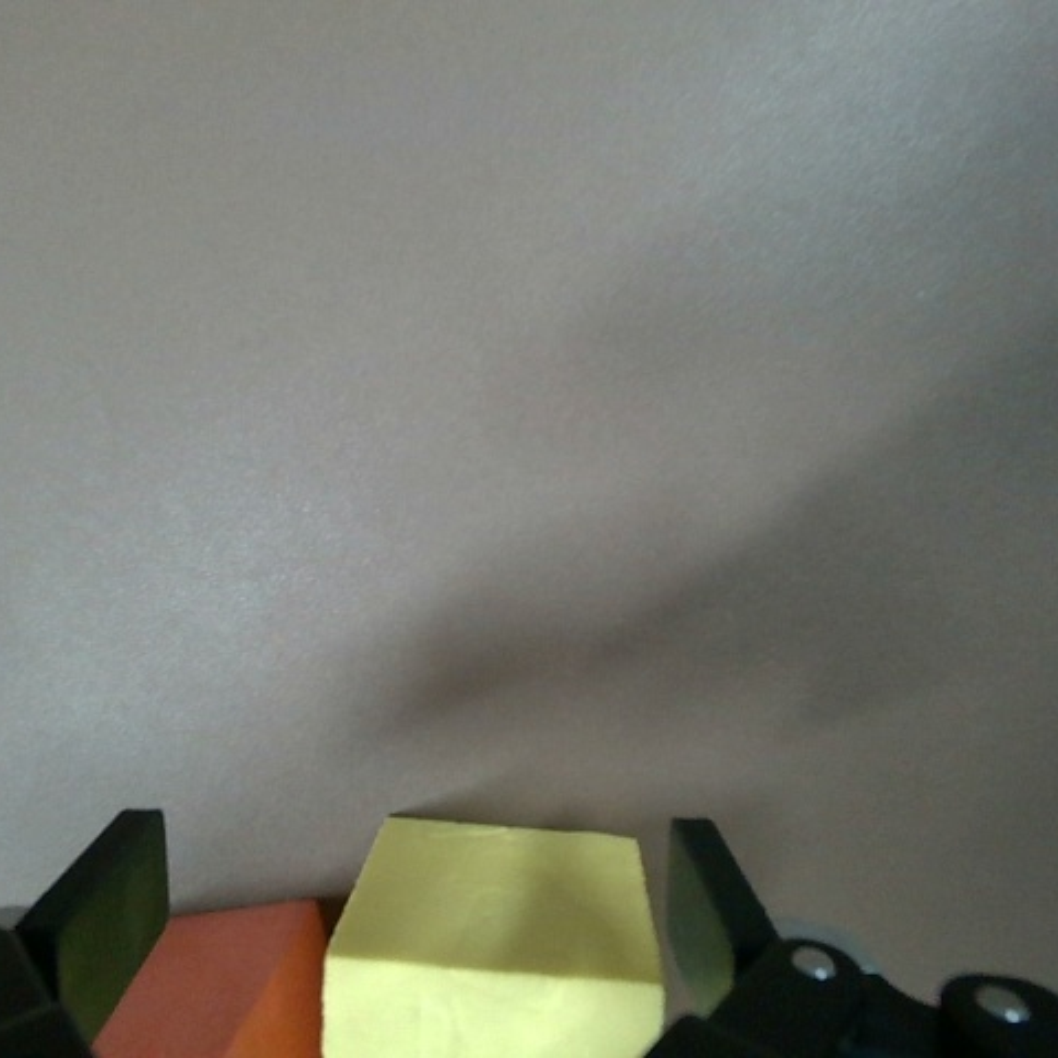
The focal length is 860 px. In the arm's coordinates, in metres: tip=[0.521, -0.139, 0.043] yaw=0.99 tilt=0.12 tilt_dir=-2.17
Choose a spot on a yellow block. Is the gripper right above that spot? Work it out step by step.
Yellow block: at (488, 942)
Where the gripper would land: (454, 769)
Gap right in the image ≈ 0.013 m
Gap up in the image ≈ -0.018 m
Image right, in the arm's axes = (cos(yaw), sin(yaw)) = (cos(0.99), sin(0.99)) = (0.549, 0.836)
Image up, in the arm's axes = (-sin(yaw), cos(yaw)) = (-0.836, 0.549)
Move = gap right × image right + gap up × image up = 0.013 × (0.549, 0.836) + (-0.018) × (-0.836, 0.549) = (0.022, 0.001) m
Target = tip + move = (0.521, -0.139) + (0.022, 0.001) = (0.543, -0.138) m
Distance to move = √(0.022² + 0.001²) = 0.022 m
Lined up (within 0.02 m)? 0.022 ≥ 0.02, so no
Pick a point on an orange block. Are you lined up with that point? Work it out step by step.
Orange block: at (228, 986)
Where the gripper would land: (454, 769)
Gap right in the image ≈ -0.048 m
Gap up in the image ≈ -0.041 m
Image right, in the arm's axes = (cos(yaw), sin(yaw)) = (cos(0.99), sin(0.99)) = (0.549, 0.836)
Image up, in the arm's axes = (-sin(yaw), cos(yaw)) = (-0.836, 0.549)
Move = gap right × image right + gap up × image up = -0.048 × (0.549, 0.836) + (-0.041) × (-0.836, 0.549) = (0.008, -0.063) m
Target = tip + move = (0.521, -0.139) + (0.008, -0.063) = (0.529, -0.202) m
Distance to move = √(0.008² + (-0.063)²) = 0.064 m
Lined up (within 0.02 m)? 0.064 ≥ 0.02, so no
